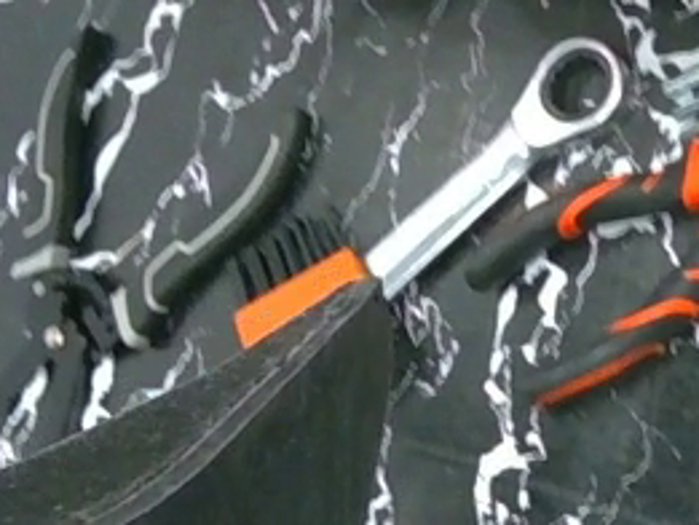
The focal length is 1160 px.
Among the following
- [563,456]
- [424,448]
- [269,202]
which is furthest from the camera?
[269,202]

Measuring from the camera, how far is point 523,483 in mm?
366

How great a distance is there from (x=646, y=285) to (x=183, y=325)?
0.599ft

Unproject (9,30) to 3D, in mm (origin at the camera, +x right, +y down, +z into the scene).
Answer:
(-143, -102, 544)

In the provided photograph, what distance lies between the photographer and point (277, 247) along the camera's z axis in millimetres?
433

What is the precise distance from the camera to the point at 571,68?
37.6 cm

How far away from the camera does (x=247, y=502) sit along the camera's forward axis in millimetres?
100

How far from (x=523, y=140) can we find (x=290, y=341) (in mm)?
267

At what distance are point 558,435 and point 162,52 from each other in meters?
0.23

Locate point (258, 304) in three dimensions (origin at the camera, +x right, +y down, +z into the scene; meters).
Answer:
(-0.029, 0.014, 0.420)

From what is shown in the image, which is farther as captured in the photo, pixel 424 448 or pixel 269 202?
pixel 269 202

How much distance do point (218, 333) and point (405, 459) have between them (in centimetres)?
9.3

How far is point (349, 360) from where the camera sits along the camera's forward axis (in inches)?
5.21

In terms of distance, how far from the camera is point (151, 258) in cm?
47.3

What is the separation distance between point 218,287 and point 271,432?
34.8 centimetres

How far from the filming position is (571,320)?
36.6cm

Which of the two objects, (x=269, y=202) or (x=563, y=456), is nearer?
(x=563, y=456)

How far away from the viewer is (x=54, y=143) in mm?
500

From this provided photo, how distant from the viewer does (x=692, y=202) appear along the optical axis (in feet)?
1.09

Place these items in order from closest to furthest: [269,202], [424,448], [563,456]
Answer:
[563,456] < [424,448] < [269,202]

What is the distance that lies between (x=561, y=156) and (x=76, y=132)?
216 mm

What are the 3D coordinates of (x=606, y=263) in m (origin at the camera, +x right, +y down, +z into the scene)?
(0.081, 0.001, 0.362)
